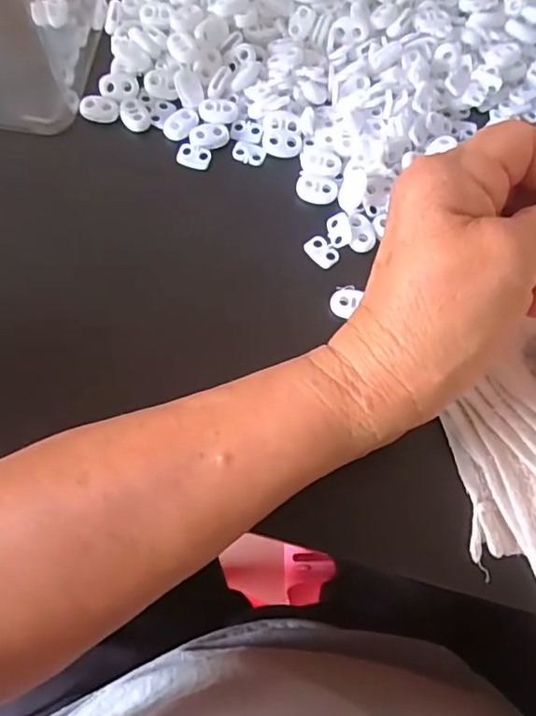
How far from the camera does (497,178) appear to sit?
0.660 ft

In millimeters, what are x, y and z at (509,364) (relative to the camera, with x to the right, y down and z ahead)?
(115, 3, 270)

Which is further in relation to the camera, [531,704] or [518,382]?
[531,704]

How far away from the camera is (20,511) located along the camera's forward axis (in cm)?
19.8

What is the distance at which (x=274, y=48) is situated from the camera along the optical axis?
342 mm

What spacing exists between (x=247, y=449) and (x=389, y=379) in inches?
2.18

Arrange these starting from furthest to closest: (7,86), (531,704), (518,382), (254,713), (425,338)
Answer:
(531,704)
(7,86)
(518,382)
(254,713)
(425,338)

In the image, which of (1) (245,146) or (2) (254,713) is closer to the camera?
(2) (254,713)

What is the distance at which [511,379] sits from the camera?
0.875 feet

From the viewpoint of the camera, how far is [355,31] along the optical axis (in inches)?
13.20

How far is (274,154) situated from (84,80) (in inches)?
4.76

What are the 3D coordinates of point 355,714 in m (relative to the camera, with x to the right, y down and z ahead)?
(0.037, 0.151, 0.240)

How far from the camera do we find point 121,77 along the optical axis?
33.4cm

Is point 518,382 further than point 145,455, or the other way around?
point 518,382

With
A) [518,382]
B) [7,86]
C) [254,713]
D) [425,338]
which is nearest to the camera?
[425,338]

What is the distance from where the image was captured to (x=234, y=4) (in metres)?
0.334

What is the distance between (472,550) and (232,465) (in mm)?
124

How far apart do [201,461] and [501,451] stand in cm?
14.1

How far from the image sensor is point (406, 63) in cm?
32.9

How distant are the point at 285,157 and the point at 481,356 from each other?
18.5cm

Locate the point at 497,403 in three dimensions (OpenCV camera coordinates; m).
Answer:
(0.107, 0.021, 0.264)

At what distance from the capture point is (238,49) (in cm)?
33.5

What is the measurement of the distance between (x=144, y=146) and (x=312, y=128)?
0.330 feet
